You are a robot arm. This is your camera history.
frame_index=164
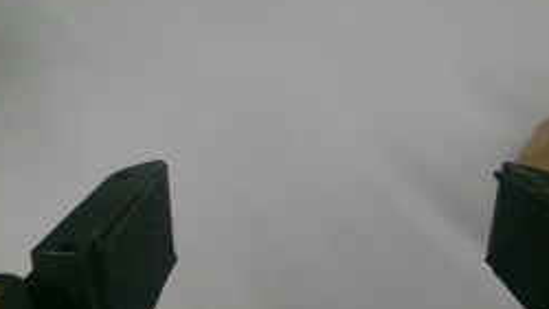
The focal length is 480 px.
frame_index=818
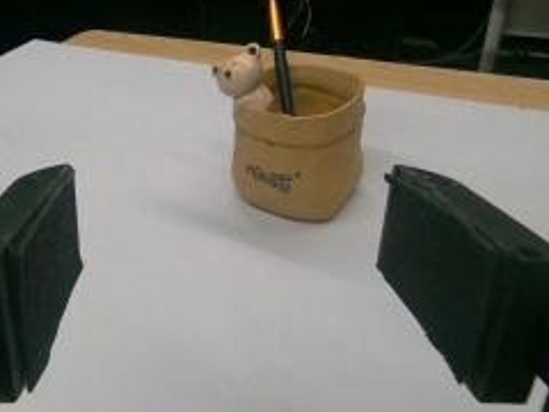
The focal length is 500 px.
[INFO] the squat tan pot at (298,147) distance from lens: 29 cm
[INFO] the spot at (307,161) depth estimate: 29 cm
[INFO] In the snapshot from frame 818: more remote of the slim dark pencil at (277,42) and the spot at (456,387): the slim dark pencil at (277,42)
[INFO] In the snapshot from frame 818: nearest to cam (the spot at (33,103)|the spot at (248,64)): the spot at (248,64)
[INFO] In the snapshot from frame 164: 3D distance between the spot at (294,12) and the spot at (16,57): 18 cm
